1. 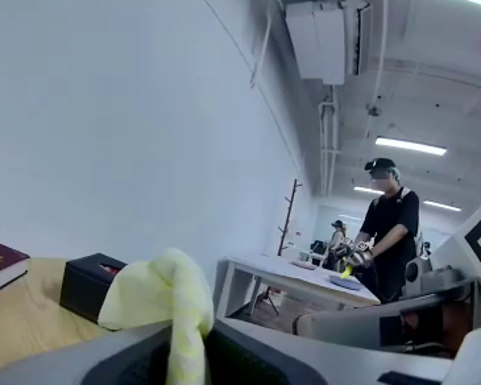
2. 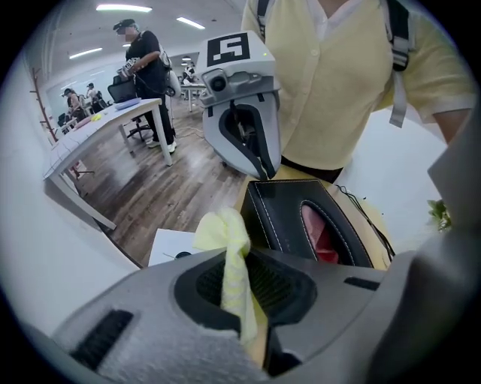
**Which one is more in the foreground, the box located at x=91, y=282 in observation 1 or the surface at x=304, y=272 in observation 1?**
Comparing how far the box located at x=91, y=282 in observation 1 and the surface at x=304, y=272 in observation 1 are from the camera, the nearer is the box located at x=91, y=282 in observation 1.

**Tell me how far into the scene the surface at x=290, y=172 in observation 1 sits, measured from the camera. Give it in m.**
The surface at x=290, y=172 in observation 1 sits 2.96 m from the camera.

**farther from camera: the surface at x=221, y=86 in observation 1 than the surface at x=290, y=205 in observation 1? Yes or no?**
No

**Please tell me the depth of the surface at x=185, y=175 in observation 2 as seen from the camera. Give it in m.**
Measured from the camera, the surface at x=185, y=175 in observation 2 is 1.19 m away.

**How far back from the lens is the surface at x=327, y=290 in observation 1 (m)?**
Measured from the camera, the surface at x=327, y=290 in observation 1 is 1.08 m away.

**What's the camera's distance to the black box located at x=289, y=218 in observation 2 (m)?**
The distance between the lens and the black box located at x=289, y=218 in observation 2 is 0.11 m.

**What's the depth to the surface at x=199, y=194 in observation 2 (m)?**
Judging by eye, the surface at x=199, y=194 in observation 2 is 1.07 m from the camera.

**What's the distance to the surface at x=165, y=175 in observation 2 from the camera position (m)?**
The depth of the surface at x=165, y=175 in observation 2 is 1.15 m.

